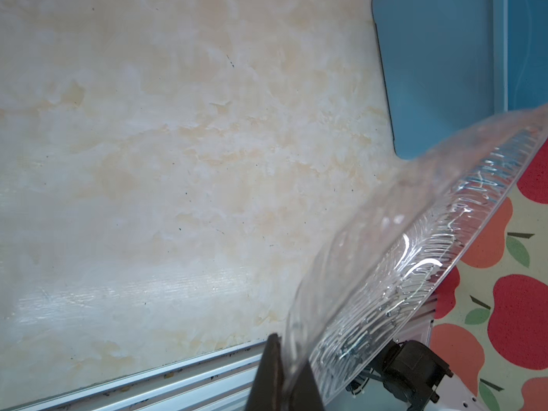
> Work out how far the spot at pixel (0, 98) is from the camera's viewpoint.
21.4 cm
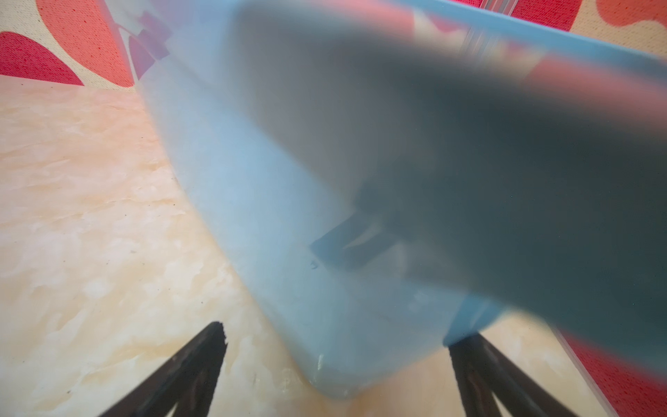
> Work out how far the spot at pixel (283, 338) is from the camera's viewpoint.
16.0 cm
